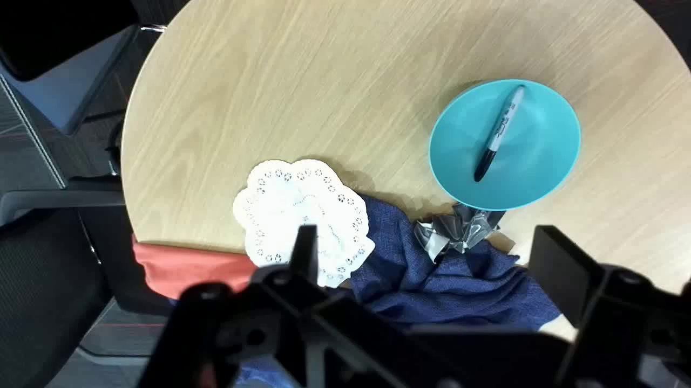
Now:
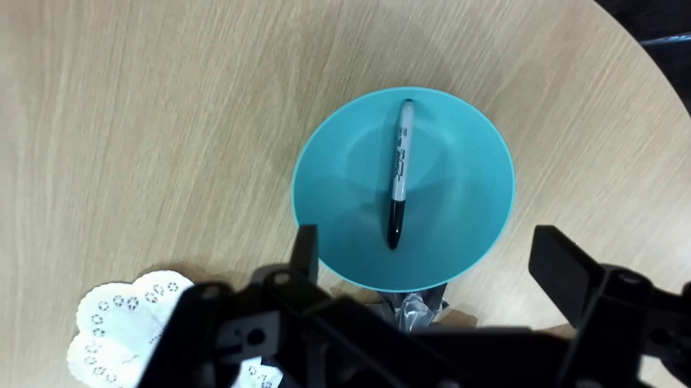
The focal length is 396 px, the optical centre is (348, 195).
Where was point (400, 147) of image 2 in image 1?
[506, 116]
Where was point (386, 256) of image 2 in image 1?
[471, 185]
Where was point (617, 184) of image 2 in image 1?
[645, 174]
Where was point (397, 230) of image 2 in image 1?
[484, 170]
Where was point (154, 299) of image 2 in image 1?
[302, 178]
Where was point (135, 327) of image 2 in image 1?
[286, 193]
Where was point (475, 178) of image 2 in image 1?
[548, 147]
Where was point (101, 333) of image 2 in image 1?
[262, 191]
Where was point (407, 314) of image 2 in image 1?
[472, 226]
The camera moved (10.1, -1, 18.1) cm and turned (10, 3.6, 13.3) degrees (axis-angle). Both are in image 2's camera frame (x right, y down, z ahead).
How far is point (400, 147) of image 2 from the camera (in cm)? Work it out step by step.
Same point in image 1: (506, 116)
Lens distortion: small
With the camera's turn undone = (506, 116) rotated by (-10, -3.6, -13.3) degrees = (461, 157)
Shift in x = 461 − 400 = 61 px
Pixels from centre = 461 − 348 = 113 px
Depth = (focal length × move right − pixels from centre × move ahead) / shift = (396 × 10.1 − 113 × 18.1) / 61 = (3999.6 − 2045.3) / 61 = 1954.3 / 61 = 32.0 cm
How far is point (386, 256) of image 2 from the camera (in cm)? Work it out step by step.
Same point in image 1: (471, 185)
Lens distortion: small
With the camera's turn undone = (471, 185) rotated by (-10, -3.6, -13.3) degrees = (447, 229)
Shift in x = 447 − 386 = 61 px
Pixels from centre = 447 − 348 = 99 px
Depth = (focal length × move right − pixels from centre × move ahead) / shift = (396 × 10.1 − 99 × 18.1) / 61 = (3999.6 − 1791.9) / 61 = 2207.7 / 61 = 36.2 cm
